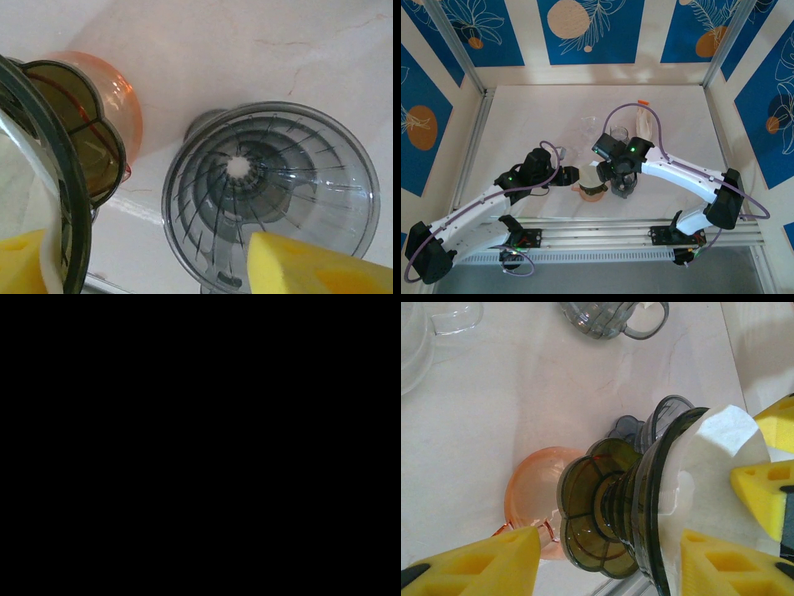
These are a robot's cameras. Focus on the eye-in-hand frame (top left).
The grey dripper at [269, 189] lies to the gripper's right.
